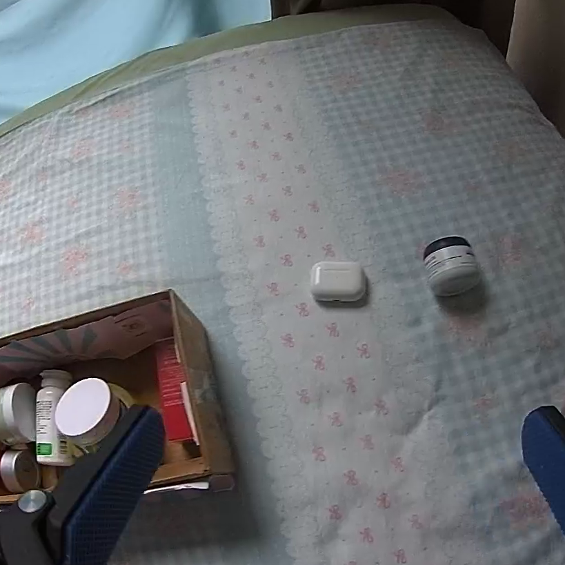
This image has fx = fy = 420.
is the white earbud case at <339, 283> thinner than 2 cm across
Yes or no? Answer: No
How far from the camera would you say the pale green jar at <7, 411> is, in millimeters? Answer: Roughly 334 mm
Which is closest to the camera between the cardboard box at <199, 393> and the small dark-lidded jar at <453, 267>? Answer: The cardboard box
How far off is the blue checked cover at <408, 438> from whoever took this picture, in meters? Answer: Roughly 0.393 m
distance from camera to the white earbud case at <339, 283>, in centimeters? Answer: Roughly 44.1 cm
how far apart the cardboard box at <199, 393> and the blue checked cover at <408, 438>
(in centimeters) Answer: Roughly 20.3 cm
